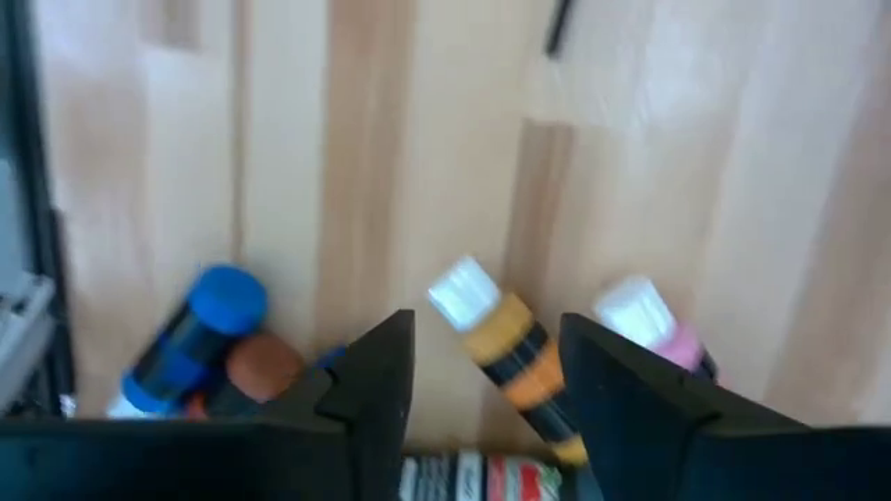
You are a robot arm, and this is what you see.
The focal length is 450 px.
Let's figure out how wide the white cap @ column 465, row 294 is. ~24 mm
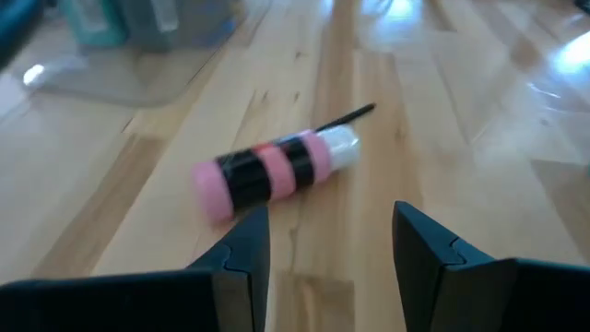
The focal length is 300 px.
Let's figure out how wide the paint bottle @ column 254, row 175 is. ~33 mm
